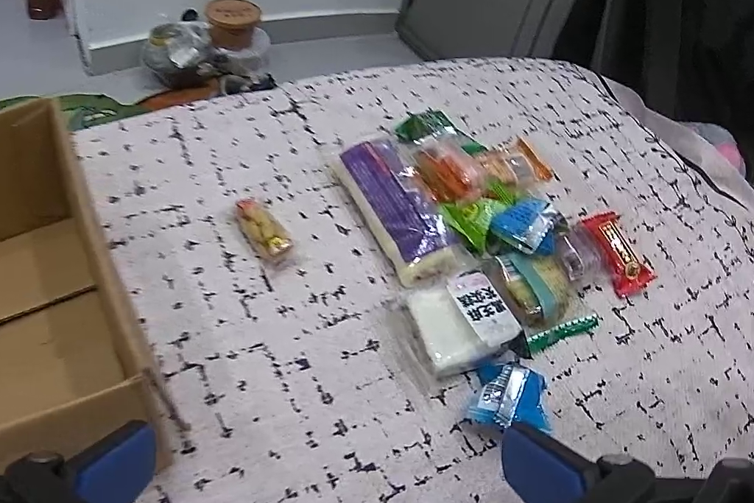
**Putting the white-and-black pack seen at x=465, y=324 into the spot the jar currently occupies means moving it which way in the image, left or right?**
Left

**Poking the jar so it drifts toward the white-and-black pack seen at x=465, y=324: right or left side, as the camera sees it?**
Left

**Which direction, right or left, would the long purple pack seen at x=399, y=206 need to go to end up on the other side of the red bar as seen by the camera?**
Right

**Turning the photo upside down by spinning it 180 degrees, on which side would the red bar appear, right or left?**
Left

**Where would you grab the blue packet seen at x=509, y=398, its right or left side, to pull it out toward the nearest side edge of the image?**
Right

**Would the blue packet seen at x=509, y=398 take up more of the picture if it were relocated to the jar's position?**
No

